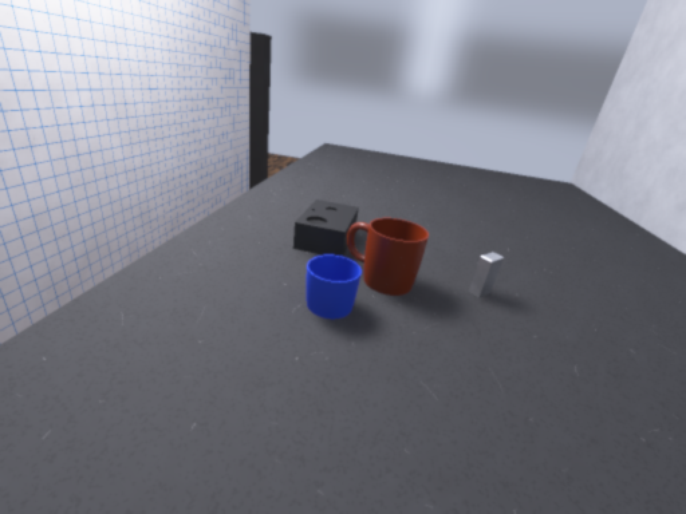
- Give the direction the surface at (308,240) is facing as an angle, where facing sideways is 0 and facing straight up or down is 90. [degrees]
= 0
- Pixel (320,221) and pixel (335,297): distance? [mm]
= 188
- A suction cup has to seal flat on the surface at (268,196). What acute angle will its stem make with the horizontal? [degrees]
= 90
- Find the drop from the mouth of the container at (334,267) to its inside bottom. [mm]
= 42
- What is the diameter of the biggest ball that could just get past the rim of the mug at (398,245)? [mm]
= 68
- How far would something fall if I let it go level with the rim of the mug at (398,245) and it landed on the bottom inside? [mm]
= 72
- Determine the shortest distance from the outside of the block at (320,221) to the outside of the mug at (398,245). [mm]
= 11
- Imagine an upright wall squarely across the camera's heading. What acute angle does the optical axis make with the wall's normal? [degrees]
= 27
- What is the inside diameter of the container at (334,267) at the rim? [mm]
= 56
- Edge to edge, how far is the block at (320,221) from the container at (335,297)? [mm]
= 87
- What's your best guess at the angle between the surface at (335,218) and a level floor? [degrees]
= 1
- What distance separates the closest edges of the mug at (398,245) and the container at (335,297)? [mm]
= 34
